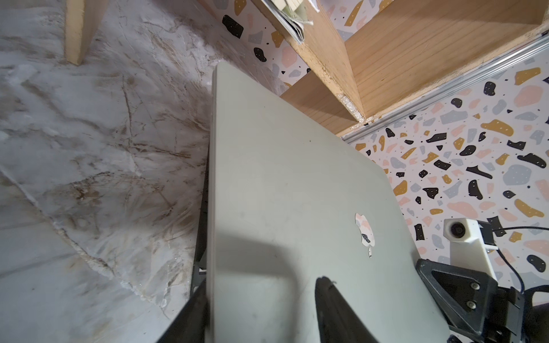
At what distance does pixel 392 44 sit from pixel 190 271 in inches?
18.91

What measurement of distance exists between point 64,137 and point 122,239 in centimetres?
12.3

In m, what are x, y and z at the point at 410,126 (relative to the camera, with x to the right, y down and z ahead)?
(0.555, -0.196, 0.768)

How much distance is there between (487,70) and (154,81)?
36.63 inches

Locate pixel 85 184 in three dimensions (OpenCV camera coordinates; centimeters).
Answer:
(-20.6, 0.5, 21.4)

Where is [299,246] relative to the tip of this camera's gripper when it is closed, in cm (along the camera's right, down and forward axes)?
(1.6, -1.4, 1.6)

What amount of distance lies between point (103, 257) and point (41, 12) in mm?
281

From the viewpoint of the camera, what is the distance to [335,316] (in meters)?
0.070

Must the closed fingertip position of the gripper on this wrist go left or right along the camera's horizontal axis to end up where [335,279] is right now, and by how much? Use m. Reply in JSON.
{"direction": "right", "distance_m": 0.040}

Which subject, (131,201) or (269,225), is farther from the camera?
(131,201)

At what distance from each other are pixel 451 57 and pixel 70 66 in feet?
1.653

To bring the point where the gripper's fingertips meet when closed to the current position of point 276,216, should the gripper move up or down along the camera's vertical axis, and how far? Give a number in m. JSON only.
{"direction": "up", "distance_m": 0.030}

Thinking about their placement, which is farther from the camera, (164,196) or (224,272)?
(164,196)

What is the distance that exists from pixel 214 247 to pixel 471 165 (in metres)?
0.870

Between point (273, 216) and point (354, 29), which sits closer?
point (273, 216)

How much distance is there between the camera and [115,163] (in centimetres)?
23.9

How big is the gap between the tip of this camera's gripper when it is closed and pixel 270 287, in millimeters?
7

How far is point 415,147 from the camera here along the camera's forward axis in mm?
739

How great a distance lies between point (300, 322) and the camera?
0.297 feet

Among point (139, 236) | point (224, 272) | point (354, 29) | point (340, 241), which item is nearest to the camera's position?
point (224, 272)

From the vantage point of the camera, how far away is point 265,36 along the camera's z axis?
530mm

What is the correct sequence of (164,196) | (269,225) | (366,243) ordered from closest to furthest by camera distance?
(269,225) < (366,243) < (164,196)

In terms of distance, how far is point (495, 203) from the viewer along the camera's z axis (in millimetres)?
572

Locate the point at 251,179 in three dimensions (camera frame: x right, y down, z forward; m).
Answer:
(-0.011, 0.001, 0.105)

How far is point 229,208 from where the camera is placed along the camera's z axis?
90 mm

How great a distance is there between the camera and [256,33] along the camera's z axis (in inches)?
20.53

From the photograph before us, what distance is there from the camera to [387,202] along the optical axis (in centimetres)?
24.6
